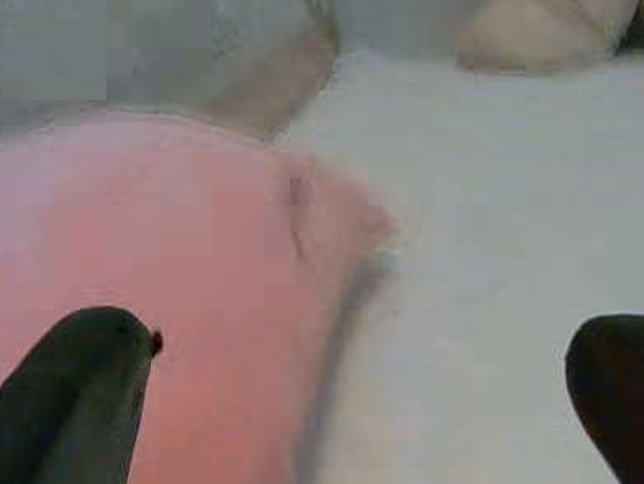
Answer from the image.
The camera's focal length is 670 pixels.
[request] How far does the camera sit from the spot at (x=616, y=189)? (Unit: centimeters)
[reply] 59.6 centimeters
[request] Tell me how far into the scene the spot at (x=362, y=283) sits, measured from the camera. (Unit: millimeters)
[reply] 481 millimeters
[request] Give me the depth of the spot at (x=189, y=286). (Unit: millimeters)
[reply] 257 millimeters
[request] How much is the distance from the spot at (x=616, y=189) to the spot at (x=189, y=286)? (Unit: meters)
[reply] 0.465 meters
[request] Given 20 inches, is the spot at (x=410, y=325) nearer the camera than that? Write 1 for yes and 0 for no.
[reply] 1
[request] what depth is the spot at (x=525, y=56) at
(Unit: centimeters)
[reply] 98.5 centimeters
